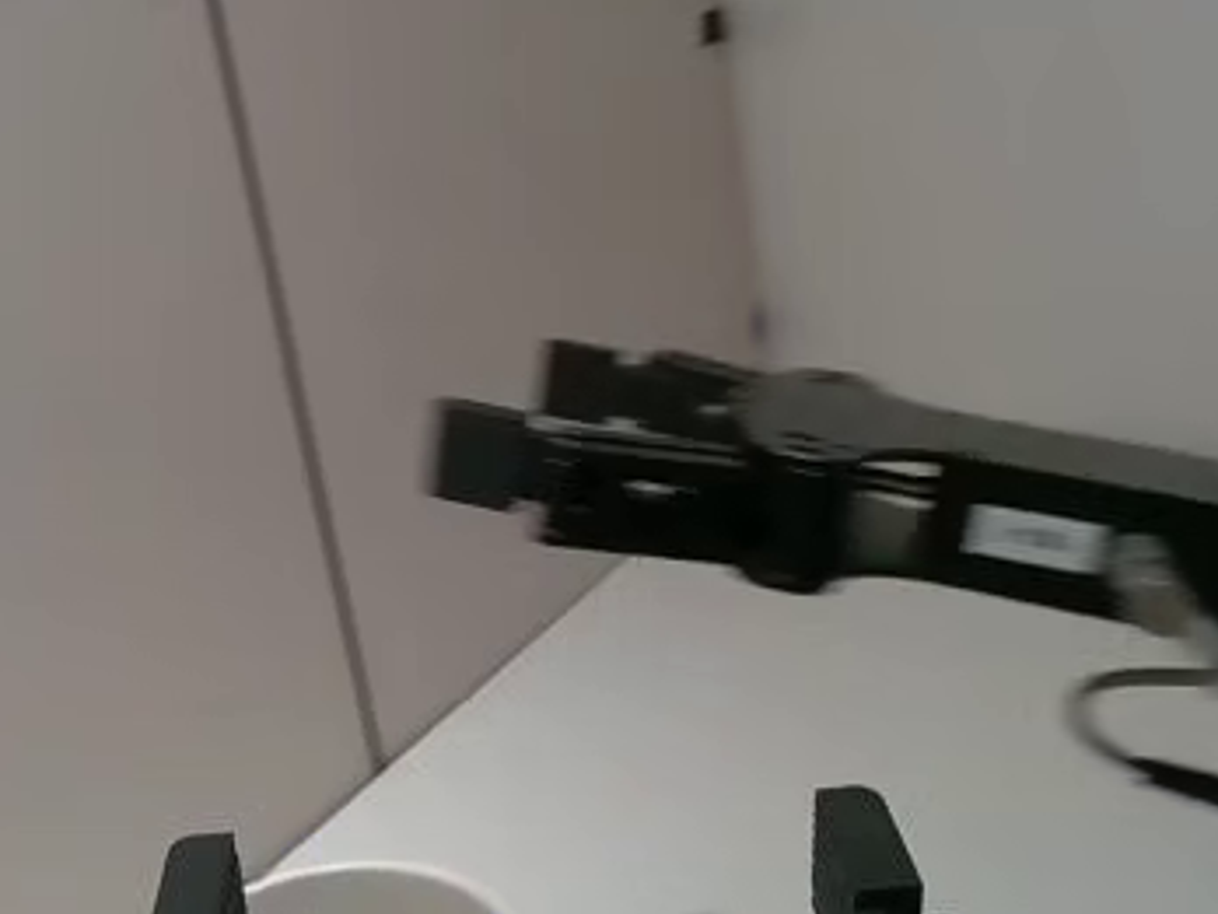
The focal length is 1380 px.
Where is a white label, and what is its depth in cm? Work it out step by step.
Pixel: (1002, 534)
Edges: (966, 527), (1103, 552)
Apparent span = sqrt((1103 - 966)^2 + (552 - 527)^2) = 139 px
Physical span: about 2.5 cm
Distance from the camera = focal length * physical span / apparent span = 1380 * 2.5 / 139 = 24.8 cm
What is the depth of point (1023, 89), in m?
0.716
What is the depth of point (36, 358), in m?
0.420
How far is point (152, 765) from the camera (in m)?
0.467
